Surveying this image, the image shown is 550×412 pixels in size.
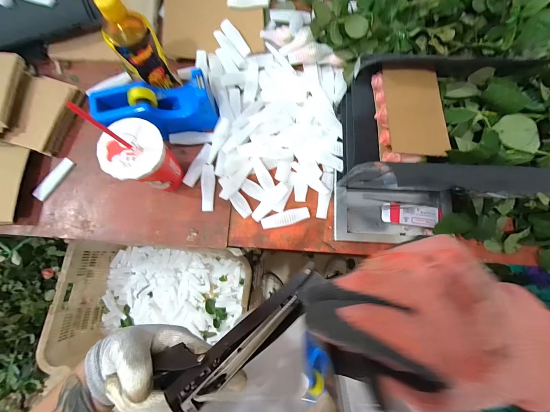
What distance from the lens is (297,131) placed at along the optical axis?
0.479 m

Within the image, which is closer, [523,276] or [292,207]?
[292,207]

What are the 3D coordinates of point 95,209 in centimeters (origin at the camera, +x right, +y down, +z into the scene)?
(-35.0, 0.7, 48.1)

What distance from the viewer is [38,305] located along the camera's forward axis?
3.911 ft

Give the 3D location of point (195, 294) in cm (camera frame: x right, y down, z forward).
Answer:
(-35.0, 39.0, 108.6)

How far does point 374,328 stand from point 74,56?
77.3 centimetres

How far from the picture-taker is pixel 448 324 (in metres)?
0.107

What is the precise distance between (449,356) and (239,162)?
1.356ft

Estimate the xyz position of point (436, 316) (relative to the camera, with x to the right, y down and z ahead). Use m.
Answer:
(0.072, 0.049, 0.109)

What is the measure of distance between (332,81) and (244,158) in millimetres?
238

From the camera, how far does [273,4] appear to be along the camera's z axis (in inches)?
22.61

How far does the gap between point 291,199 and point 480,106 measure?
0.313 m

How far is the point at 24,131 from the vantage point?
0.477 meters

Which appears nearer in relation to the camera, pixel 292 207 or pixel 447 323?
pixel 447 323

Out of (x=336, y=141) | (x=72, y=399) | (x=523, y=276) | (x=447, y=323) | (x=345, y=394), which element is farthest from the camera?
(x=523, y=276)

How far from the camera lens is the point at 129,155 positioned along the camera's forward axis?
34.8 cm

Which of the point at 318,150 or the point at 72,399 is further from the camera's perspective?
the point at 318,150

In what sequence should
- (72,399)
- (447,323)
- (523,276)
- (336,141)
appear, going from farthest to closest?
(523,276) > (336,141) > (72,399) > (447,323)

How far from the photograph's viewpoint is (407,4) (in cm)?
48.3

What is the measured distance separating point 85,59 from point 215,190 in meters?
0.452

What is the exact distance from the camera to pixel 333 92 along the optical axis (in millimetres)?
488

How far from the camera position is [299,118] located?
1.588 ft

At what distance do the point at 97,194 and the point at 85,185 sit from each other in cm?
3.0
